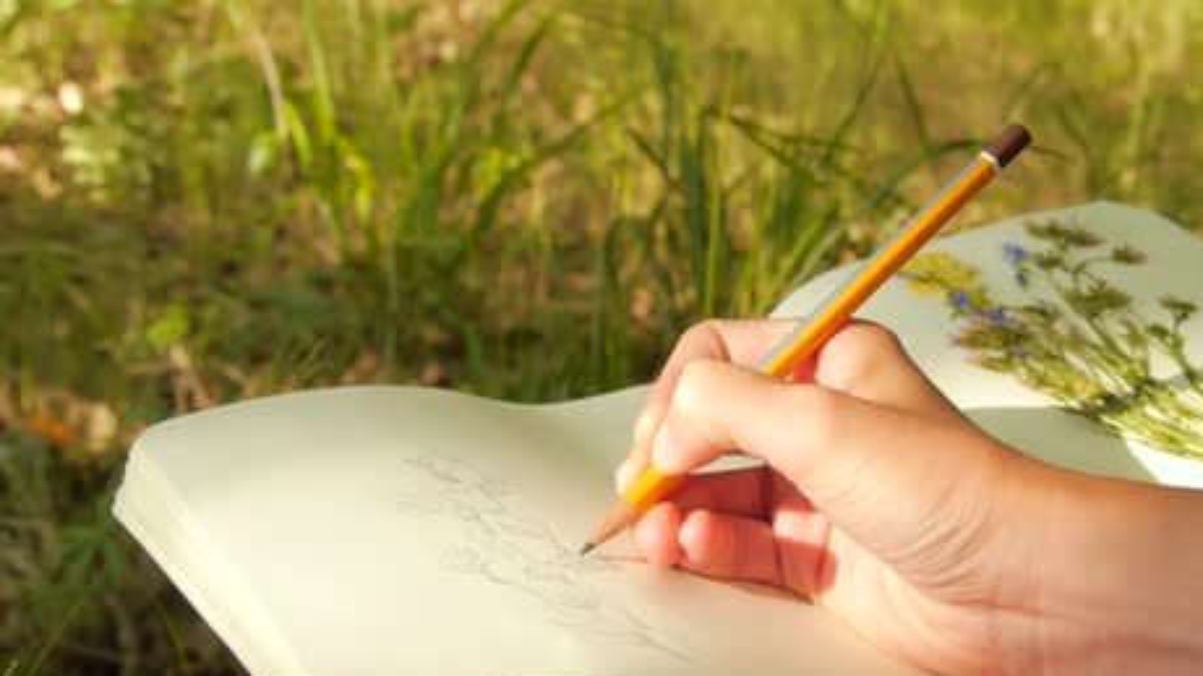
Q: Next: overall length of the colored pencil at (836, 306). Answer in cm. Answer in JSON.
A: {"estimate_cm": 16.0}
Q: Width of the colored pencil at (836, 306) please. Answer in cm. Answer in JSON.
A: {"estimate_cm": 0.7}
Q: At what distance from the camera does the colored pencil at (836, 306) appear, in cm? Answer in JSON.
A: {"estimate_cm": 60.3}
